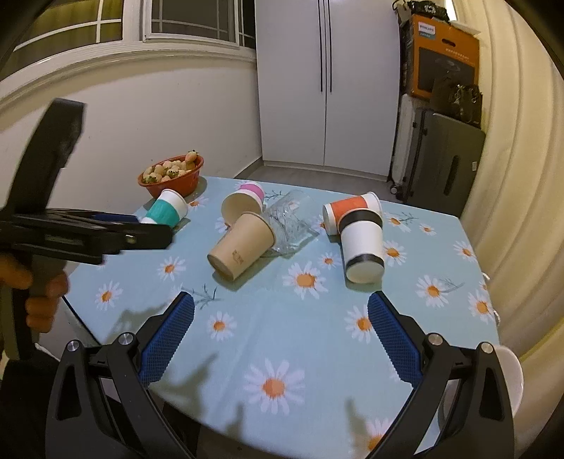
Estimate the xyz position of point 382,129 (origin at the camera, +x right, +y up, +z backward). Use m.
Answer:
(0.725, 0.737, -1.260)

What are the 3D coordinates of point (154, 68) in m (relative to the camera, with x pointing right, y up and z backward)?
(-0.512, 0.680, -0.576)

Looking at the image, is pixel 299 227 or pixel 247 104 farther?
pixel 247 104

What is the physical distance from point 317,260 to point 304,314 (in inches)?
3.94

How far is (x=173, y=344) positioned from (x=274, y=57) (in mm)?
1700

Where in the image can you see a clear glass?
(291,222)

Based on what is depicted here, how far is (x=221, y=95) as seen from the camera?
1060 millimetres

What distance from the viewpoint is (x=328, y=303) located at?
0.890ft

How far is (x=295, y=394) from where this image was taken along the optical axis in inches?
7.13

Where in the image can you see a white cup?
(511,378)

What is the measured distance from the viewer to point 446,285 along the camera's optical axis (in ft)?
0.878

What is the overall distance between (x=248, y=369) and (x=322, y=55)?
1635 mm

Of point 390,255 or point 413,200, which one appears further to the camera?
point 413,200

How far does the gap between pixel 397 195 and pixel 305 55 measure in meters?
1.158

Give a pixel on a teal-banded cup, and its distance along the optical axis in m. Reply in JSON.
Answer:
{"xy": [166, 210], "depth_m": 0.371}

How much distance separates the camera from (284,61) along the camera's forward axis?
116.3 cm

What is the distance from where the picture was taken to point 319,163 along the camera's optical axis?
1601 mm

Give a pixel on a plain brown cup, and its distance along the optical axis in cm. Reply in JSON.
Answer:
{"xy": [241, 245], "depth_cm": 29.1}

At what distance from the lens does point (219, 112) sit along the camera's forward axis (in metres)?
1.095

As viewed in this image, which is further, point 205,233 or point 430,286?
point 205,233

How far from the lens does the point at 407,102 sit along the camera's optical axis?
996mm
